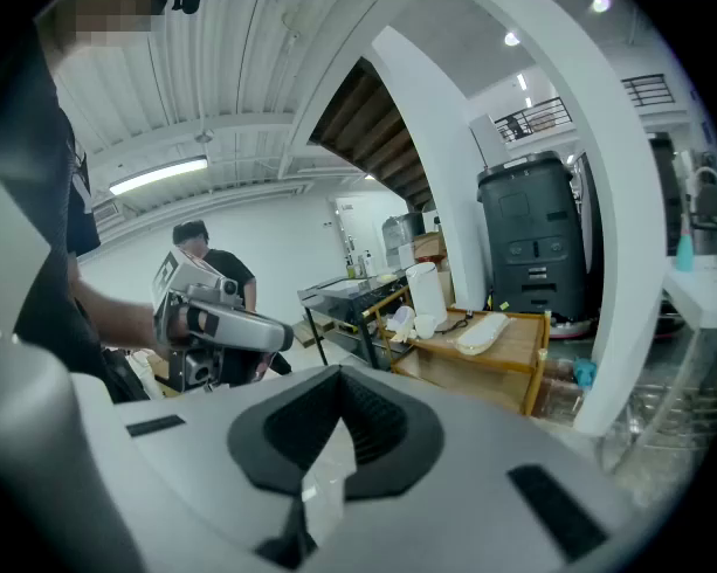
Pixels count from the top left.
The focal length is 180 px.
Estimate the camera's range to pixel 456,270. approx. 108 cm
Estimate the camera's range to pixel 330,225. approx. 365 cm
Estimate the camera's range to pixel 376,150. approx. 215 cm
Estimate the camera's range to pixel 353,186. approx. 390 cm
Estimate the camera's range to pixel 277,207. approx. 306 cm
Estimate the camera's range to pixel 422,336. approx. 70 cm
